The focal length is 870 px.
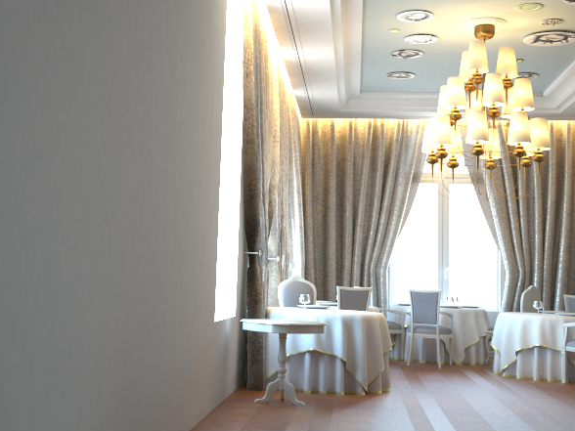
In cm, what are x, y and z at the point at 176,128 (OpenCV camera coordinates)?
(-75, -59, 579)

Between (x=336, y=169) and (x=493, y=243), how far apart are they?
9.87 feet

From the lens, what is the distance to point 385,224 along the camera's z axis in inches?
600

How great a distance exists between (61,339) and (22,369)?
1.40 ft

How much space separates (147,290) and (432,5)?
20.0 feet

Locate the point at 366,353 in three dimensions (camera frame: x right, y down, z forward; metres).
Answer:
(0.83, 1.47, 9.44)

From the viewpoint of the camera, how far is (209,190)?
7198 millimetres

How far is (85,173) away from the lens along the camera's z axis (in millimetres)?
3841

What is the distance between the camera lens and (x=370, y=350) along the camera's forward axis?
372 inches

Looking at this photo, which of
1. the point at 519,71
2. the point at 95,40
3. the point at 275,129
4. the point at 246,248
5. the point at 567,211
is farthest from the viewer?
the point at 567,211

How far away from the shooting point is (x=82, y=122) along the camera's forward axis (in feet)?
12.4

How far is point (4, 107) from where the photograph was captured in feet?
9.55

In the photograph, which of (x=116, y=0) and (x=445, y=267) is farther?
(x=445, y=267)

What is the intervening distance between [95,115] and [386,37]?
308 inches

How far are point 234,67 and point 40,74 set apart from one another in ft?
19.9

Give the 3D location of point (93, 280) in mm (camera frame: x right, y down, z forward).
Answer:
(-907, 302, 4013)

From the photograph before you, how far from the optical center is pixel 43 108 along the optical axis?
3285 mm

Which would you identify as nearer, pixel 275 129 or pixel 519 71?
pixel 275 129

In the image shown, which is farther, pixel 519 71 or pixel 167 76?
pixel 519 71

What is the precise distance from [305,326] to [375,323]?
156 cm

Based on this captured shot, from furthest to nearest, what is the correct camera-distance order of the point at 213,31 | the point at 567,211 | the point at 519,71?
the point at 567,211
the point at 519,71
the point at 213,31

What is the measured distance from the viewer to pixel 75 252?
3741 mm

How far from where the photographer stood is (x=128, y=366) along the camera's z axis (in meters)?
4.71
